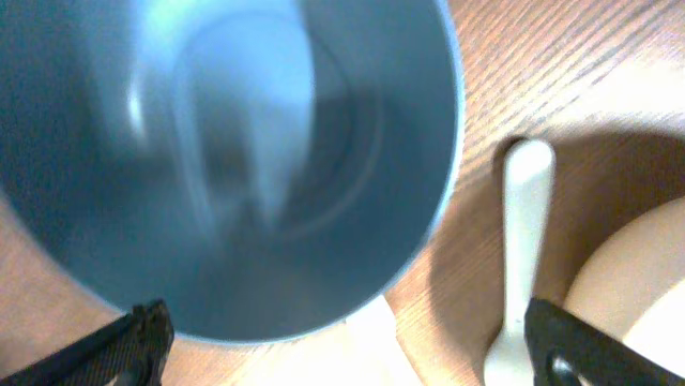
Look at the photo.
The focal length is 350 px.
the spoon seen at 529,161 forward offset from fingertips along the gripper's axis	0.079 meters
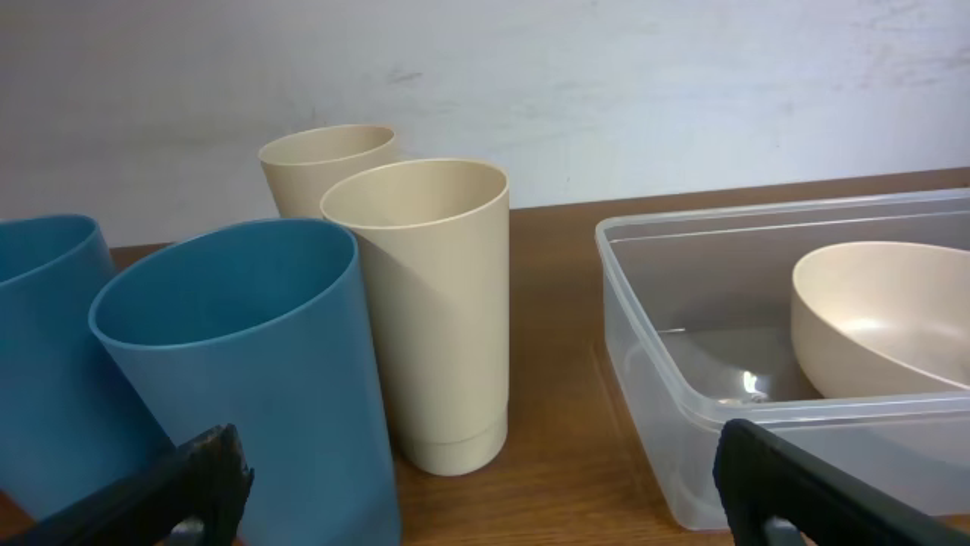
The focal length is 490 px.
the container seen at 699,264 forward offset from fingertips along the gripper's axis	0.258 meters
